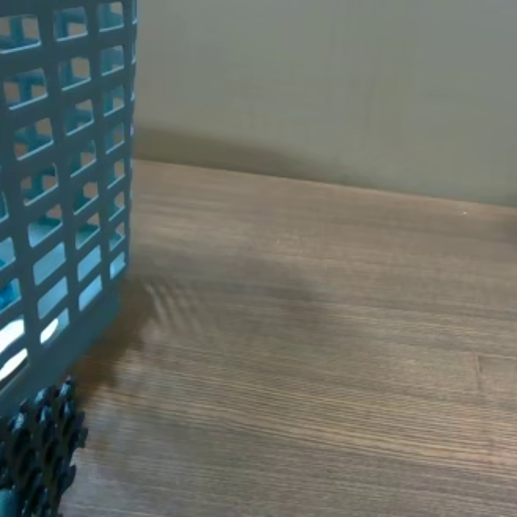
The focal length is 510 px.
Camera distance of the grey basket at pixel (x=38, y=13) in millimetres? Answer: 208 millimetres.
If the gripper were to line up with the grey basket, would it shift left or right? Answer: Left.
